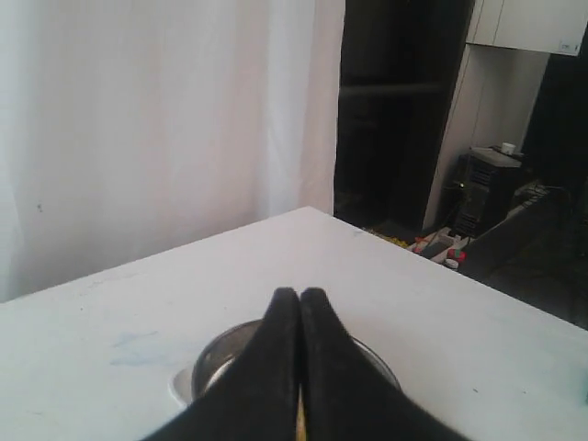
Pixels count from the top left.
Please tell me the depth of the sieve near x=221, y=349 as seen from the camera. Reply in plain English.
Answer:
About 0.50 m from the camera.
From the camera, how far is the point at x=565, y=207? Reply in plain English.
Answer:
3.09 m from the camera.
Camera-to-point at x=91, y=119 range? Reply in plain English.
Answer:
It's roughly 0.65 m from the lens.
